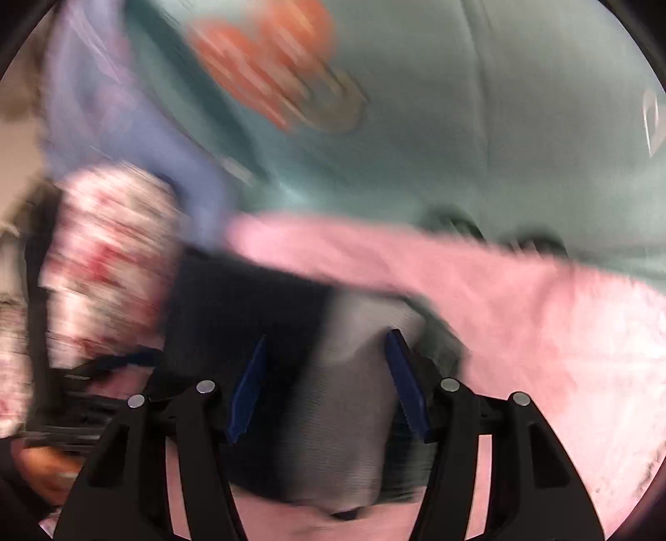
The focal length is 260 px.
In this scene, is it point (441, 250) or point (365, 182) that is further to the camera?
point (365, 182)

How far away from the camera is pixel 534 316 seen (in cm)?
14.9

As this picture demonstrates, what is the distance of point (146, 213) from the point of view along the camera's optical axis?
0.850 ft

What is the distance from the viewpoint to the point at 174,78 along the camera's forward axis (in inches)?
7.03

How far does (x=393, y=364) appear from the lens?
99 mm

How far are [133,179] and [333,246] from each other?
27.3 cm

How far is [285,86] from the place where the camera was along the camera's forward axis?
17.2 cm

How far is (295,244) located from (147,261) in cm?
20.7

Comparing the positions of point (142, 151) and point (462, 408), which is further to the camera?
point (142, 151)

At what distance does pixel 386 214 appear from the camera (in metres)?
0.245

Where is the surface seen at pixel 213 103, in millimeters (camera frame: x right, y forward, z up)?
(-130, 218, 187)

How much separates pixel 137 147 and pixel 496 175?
1.403 feet

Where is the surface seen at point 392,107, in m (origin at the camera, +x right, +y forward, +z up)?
(0.046, 0.156, 0.120)

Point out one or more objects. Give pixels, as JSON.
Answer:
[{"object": "pants", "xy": [232, 299]}]

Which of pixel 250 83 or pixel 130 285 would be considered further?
pixel 130 285

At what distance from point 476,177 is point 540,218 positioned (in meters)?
0.063

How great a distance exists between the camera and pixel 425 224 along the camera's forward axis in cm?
22.1

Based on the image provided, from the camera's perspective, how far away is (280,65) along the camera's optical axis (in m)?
0.152
